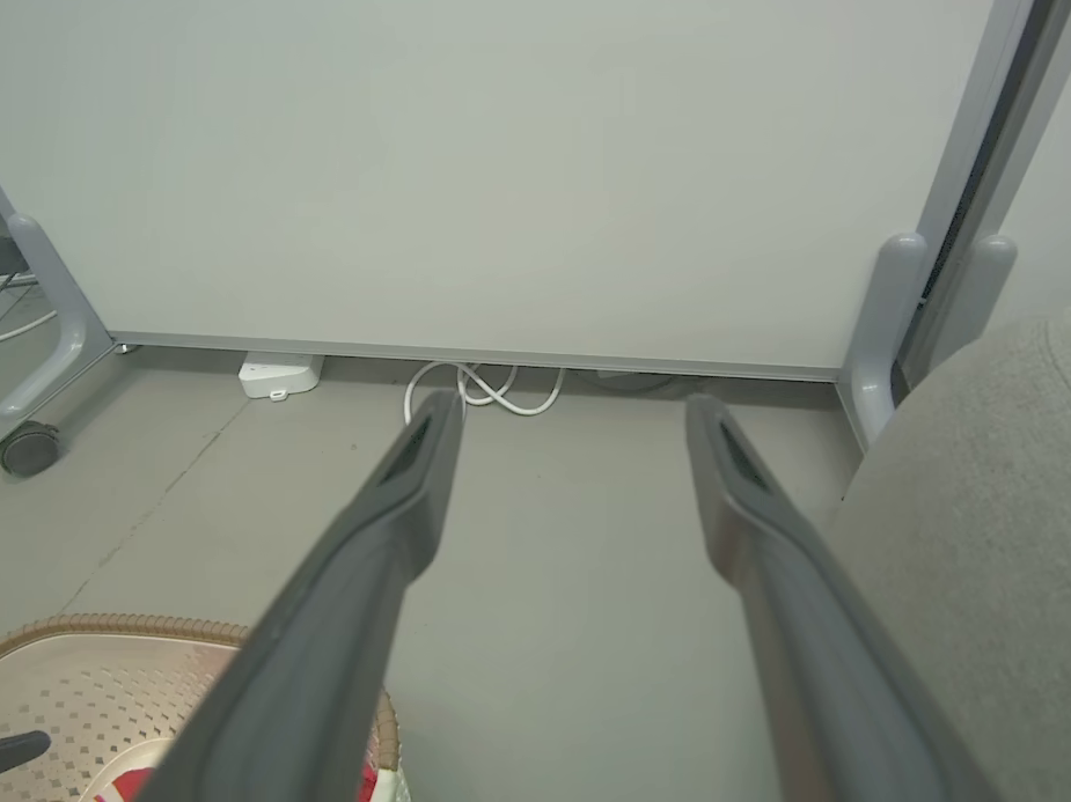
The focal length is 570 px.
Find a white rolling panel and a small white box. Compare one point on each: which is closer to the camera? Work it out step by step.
White rolling panel: at (476, 154), depth ≈ 51.3 cm
Small white box: at (278, 375), depth ≈ 72.3 cm
Comparison: 51.3 < 72.3
Closer: white rolling panel
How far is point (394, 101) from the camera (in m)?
0.491
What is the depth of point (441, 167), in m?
0.525
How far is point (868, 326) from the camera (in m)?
0.574
